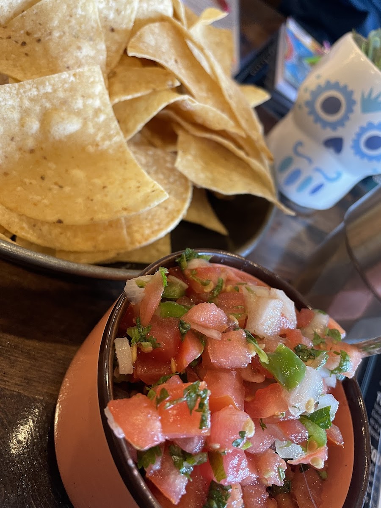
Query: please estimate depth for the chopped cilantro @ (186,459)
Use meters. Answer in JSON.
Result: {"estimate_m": 0.18}
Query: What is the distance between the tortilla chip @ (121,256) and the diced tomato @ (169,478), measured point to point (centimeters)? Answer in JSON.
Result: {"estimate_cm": 13}
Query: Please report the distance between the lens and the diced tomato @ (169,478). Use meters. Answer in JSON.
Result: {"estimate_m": 0.18}
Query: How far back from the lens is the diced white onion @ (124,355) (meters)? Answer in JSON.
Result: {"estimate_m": 0.19}
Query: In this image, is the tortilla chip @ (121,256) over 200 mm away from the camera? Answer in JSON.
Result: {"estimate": true}
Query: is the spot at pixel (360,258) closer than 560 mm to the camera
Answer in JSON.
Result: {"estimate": true}
